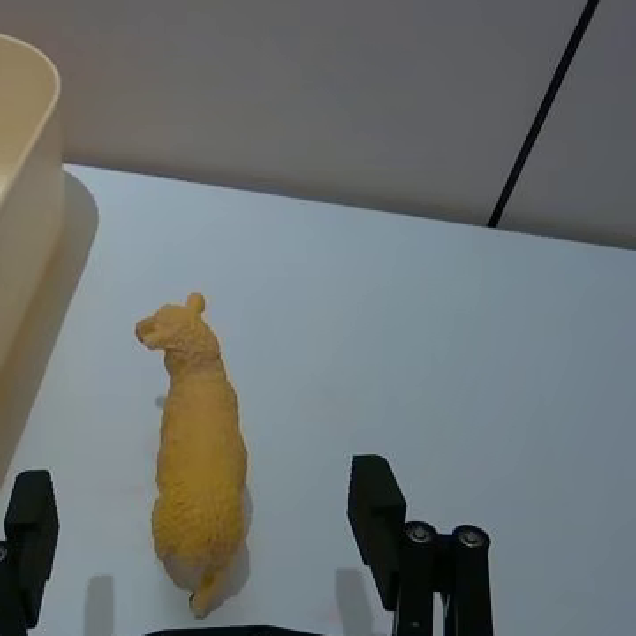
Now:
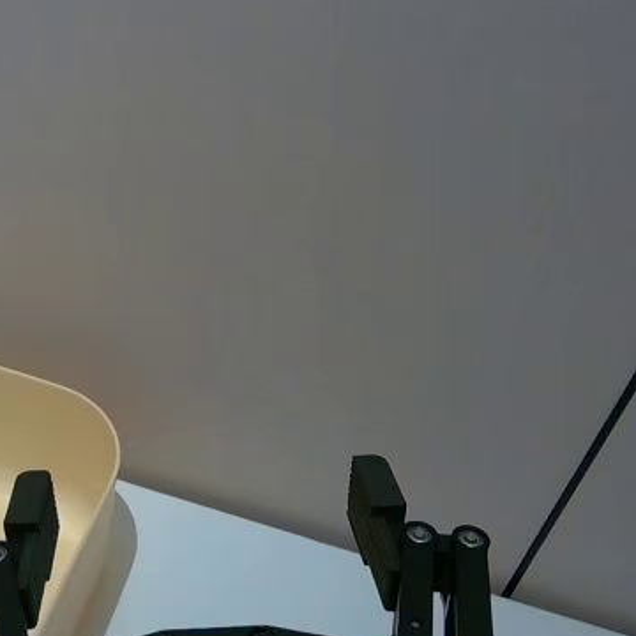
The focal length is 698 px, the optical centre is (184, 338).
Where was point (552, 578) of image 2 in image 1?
[532, 204]
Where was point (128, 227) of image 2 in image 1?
out of view
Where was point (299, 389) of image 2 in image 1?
out of view
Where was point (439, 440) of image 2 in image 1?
[412, 38]
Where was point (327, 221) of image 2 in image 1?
out of view
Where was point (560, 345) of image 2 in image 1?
out of view
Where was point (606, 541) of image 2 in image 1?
[593, 136]
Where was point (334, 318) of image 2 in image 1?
out of view
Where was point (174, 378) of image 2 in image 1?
[112, 15]
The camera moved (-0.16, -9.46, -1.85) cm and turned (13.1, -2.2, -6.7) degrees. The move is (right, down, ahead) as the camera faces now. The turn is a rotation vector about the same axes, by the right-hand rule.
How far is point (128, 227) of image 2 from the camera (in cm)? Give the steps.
Match in image 1: out of view, so can't triangulate
Depth ≈ 31.1 cm
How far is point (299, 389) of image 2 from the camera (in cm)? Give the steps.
Match in image 1: out of view, so can't triangulate
Depth ≈ 33.8 cm
